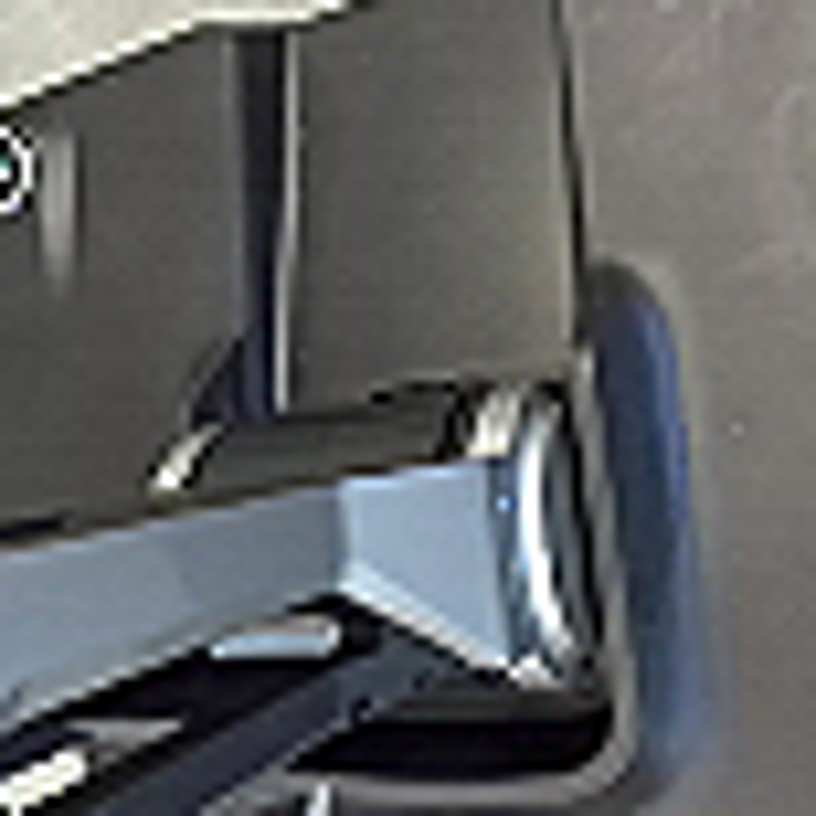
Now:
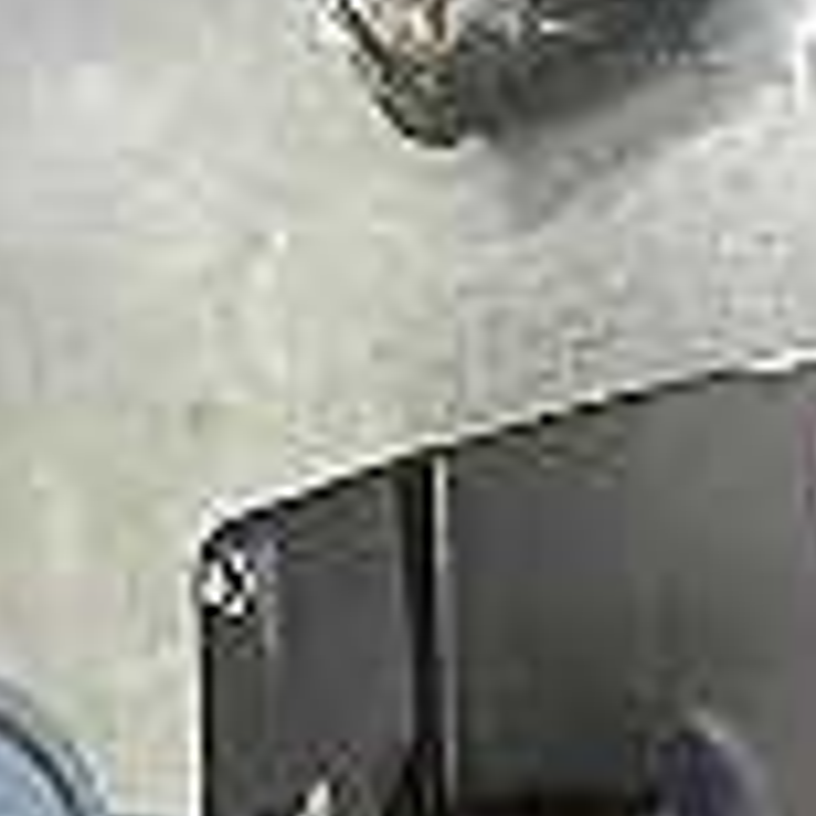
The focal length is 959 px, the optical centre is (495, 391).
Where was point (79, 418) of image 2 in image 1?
out of view
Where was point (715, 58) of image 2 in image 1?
out of view
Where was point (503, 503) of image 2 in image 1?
[368, 80]
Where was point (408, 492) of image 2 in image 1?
[248, 53]
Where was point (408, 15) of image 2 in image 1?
out of view
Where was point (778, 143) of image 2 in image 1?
out of view
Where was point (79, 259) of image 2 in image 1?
out of view
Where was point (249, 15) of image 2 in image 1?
out of view
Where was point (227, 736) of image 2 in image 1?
out of view
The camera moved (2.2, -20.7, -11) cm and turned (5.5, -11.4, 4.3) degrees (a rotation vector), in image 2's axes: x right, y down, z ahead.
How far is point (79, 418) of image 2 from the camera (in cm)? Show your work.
In image 1: out of view, so can't triangulate
Depth by eye ~ 133.0 cm
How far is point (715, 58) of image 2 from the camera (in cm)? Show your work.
In image 1: out of view, so can't triangulate
Depth by eye ~ 83.4 cm
